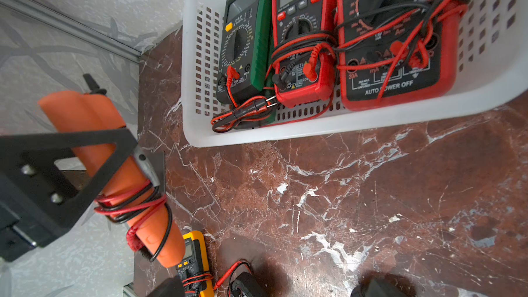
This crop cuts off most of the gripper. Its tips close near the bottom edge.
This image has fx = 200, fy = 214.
tcp to the yellow multimeter at 193,269 along the approach axis, how far
I need it in millimetres. Answer in a sentence.

Depth-wise, along the approach, the yellow multimeter at 193,269 lies in front of the fingers by 207 mm.

Give me the side offset to the red multimeter at 302,16, measured from the fingertips. I need it in millimetres. Answer in a sentence.

The arm's lateral step to align the jaws with the red multimeter at 302,16 is 33 mm to the right.

Does the yellow multimeter at 193,269 appear on the right-hand side relative to the gripper?

No.

